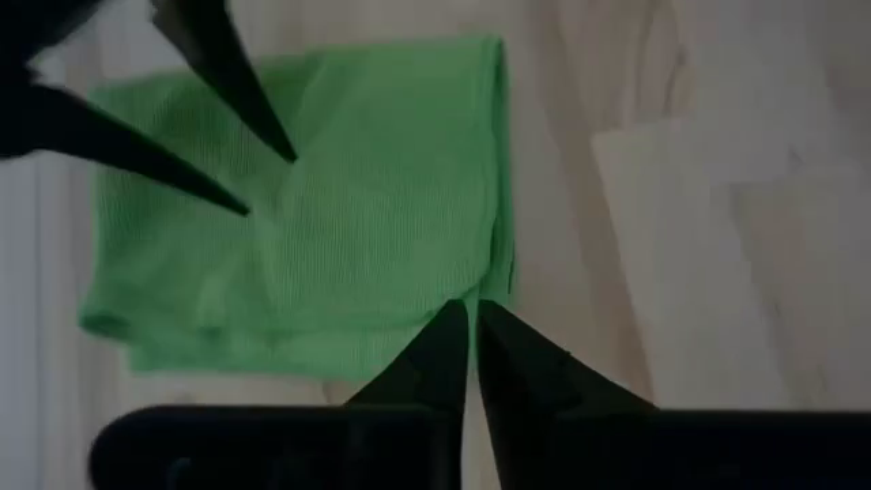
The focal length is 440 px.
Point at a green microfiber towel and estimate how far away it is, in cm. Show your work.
Pixel: (297, 290)
Opposite edges: (97, 224), (509, 202)
Span in the image = sqrt((509 - 97)**2 + (224 - 202)**2) = 413 px
Real span ~ 19.9 cm
Depth = focal length * real span / span in the image = 440 * 19.9 / 413 = 21.2 cm
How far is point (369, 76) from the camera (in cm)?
20.6
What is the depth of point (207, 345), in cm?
20.7
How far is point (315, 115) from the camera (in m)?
0.209
